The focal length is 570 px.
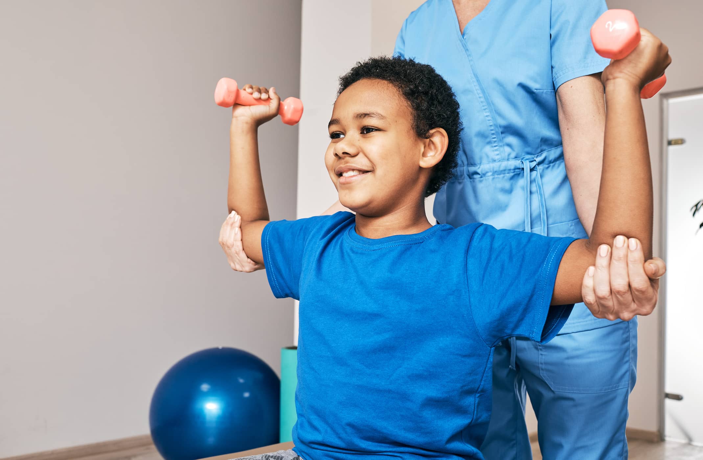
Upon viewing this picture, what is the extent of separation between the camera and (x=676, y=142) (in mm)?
3250

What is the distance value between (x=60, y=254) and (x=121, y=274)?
0.30 m

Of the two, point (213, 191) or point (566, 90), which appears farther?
point (213, 191)

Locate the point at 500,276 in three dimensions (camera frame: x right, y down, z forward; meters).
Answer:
(0.19, 0.06, 0.72)

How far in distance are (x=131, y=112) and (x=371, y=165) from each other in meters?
2.39

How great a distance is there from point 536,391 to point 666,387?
283cm

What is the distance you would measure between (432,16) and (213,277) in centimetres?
247

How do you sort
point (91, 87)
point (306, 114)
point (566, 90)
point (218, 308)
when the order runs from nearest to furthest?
1. point (566, 90)
2. point (306, 114)
3. point (91, 87)
4. point (218, 308)

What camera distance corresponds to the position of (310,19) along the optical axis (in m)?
2.32

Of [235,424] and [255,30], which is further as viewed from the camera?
[255,30]

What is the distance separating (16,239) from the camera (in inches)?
100.0

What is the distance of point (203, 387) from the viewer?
188cm

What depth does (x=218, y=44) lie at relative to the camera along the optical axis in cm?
330

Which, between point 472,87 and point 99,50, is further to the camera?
point 99,50

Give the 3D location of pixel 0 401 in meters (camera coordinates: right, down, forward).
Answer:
(-1.51, 0.74, 2.46)

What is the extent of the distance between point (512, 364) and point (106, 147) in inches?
96.9

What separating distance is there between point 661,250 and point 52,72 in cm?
331

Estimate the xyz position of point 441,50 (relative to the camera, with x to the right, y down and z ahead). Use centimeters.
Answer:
(16, -32, 101)

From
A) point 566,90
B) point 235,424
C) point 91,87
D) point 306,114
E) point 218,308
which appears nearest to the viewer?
point 566,90

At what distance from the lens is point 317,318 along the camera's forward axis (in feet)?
2.86

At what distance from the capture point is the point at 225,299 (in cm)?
330

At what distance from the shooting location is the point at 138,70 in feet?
9.64

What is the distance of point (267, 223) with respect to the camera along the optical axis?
1052mm
